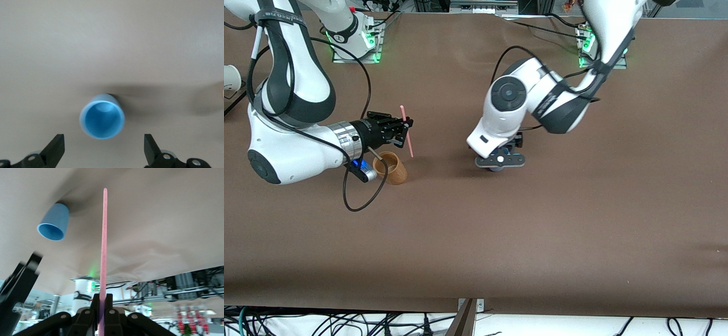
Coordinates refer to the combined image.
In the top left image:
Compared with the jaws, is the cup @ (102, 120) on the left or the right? left
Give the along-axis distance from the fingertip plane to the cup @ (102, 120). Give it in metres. 0.159 metres
